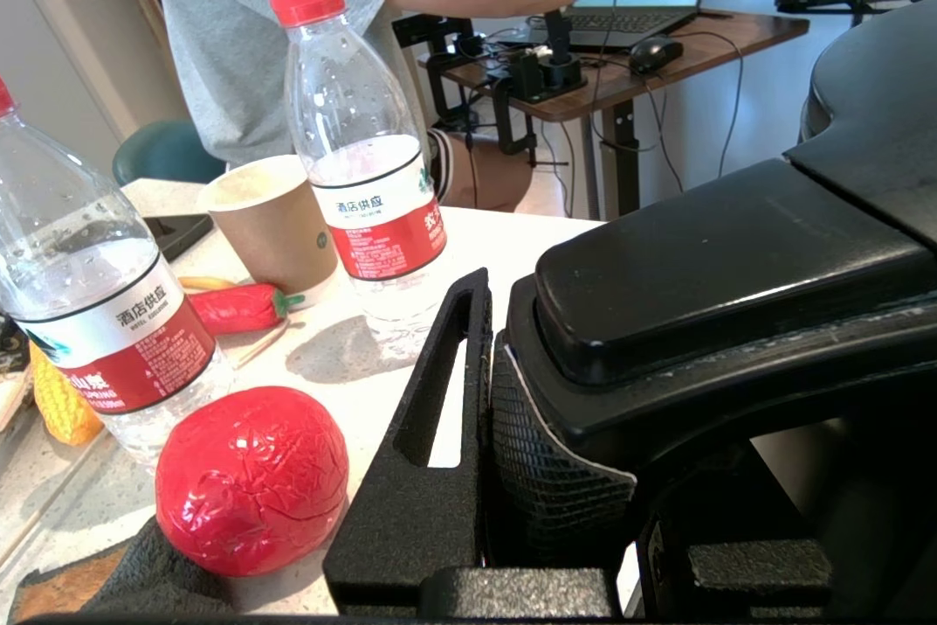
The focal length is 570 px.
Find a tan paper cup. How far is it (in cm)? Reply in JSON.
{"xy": [271, 227], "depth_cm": 37.9}
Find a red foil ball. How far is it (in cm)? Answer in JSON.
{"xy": [251, 480], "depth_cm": 22.3}
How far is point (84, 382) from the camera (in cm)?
25.5
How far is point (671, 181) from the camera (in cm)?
163.9
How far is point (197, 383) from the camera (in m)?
0.284
